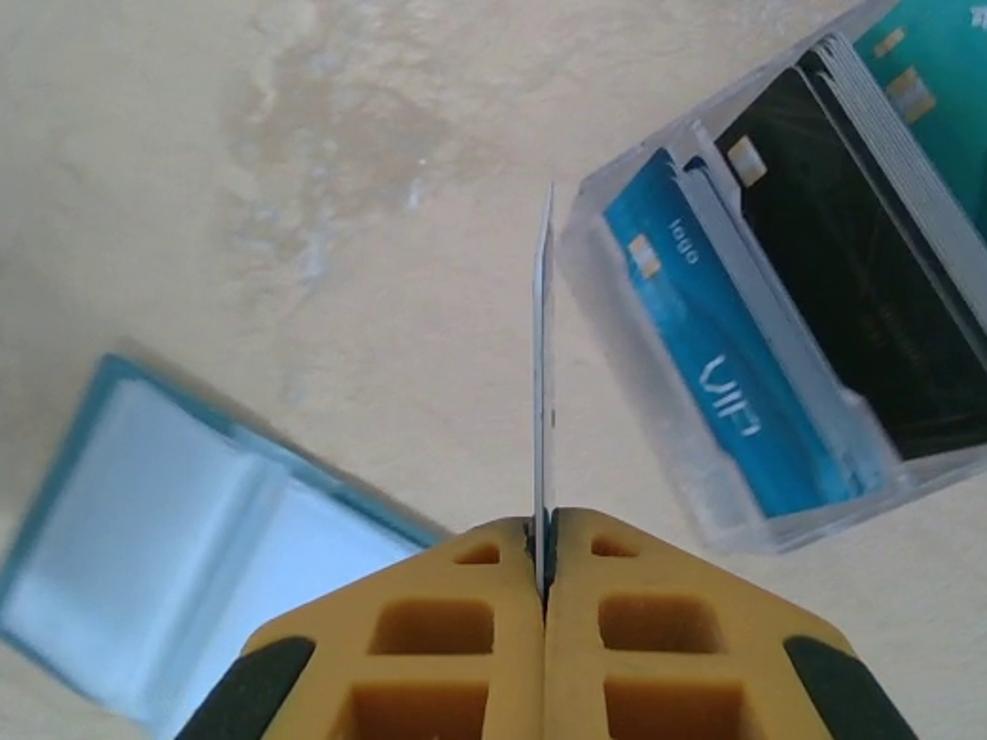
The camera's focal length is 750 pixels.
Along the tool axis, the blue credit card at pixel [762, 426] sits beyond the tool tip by 7.7 cm.
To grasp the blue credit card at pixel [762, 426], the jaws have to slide right.
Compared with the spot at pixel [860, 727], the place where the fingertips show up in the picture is higher.
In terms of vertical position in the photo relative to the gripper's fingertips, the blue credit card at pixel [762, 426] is further up.
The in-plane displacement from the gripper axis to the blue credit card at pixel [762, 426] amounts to 5.1 cm to the right and 4.0 cm down.
